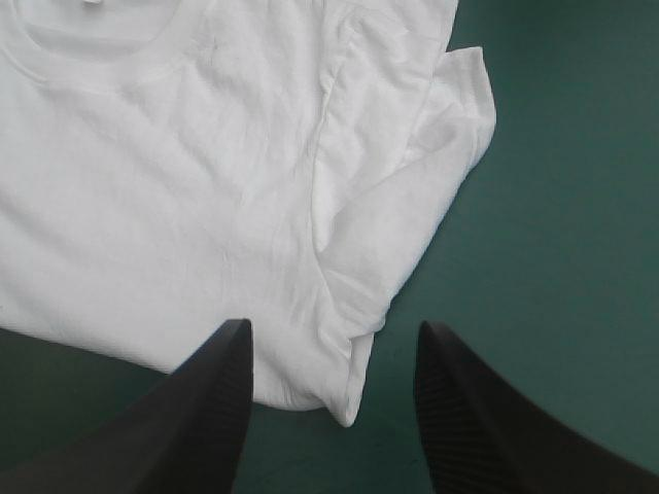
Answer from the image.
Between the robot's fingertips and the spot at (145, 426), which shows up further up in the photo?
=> the robot's fingertips
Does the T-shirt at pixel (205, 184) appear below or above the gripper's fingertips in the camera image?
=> above
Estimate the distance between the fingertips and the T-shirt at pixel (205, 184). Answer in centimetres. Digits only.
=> 21.7
